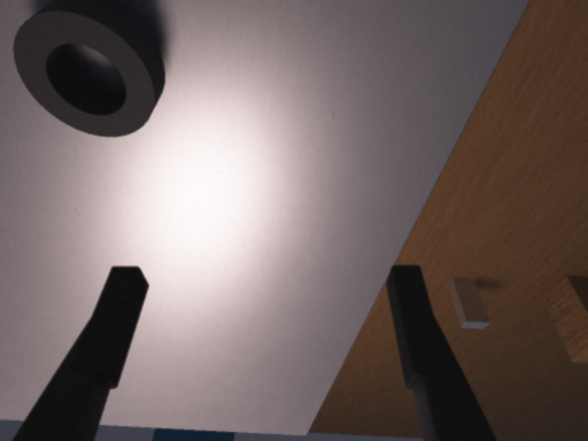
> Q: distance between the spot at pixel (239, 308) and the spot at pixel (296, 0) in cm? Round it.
25 centimeters
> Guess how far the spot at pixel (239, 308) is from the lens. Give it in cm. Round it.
33 centimeters
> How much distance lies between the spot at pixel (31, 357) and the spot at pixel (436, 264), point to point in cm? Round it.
173 centimeters
